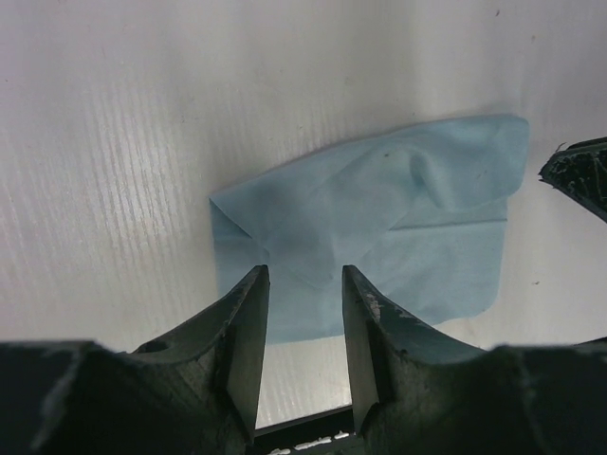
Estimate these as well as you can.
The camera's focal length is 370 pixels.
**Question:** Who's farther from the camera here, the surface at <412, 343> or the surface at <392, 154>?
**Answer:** The surface at <392, 154> sits farther back.

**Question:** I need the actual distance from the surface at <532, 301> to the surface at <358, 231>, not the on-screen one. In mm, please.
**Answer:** That's roughly 107 mm.

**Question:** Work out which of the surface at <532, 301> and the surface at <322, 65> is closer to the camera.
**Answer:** That's the surface at <322, 65>.

